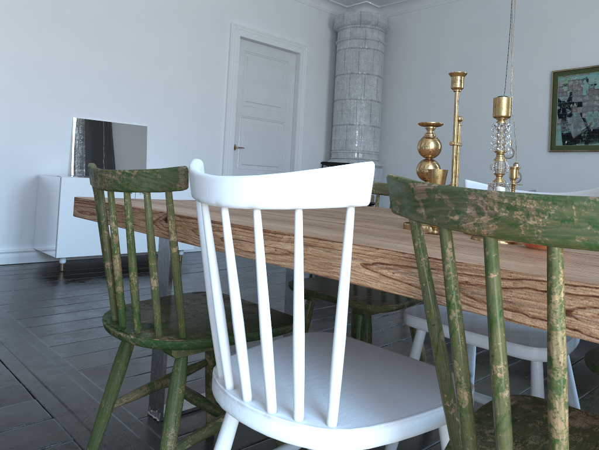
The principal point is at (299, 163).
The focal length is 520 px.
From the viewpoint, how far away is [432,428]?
856 millimetres

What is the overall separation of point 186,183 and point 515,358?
213cm

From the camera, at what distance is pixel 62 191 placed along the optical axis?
3.90m

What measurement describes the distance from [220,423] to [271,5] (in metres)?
5.40

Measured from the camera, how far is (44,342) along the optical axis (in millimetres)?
2369

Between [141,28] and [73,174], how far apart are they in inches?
60.0

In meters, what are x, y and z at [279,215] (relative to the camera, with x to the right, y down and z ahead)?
(-0.05, 0.14, 1.36)

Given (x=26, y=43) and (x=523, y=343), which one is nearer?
(x=523, y=343)

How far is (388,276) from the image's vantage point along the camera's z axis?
0.75 metres

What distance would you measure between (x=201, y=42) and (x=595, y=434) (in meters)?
5.10

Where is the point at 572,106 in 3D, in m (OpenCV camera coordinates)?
(2.66, -0.55, 5.03)

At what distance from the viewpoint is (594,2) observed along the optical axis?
4.95 metres

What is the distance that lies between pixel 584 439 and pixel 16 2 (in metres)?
4.68

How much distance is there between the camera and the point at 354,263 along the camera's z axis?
80 cm

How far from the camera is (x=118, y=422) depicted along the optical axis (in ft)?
5.40

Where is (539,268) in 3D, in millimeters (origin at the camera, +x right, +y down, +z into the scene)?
(302, 132, 649)

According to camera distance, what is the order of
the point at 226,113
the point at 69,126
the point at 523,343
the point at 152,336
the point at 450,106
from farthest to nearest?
the point at 450,106 → the point at 226,113 → the point at 69,126 → the point at 523,343 → the point at 152,336

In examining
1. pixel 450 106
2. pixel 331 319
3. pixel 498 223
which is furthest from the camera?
pixel 450 106

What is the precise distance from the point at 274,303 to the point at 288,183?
274cm

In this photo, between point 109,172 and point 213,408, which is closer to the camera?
point 109,172

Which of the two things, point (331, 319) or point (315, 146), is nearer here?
point (331, 319)

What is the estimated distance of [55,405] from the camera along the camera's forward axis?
1.75m

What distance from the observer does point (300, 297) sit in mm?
761
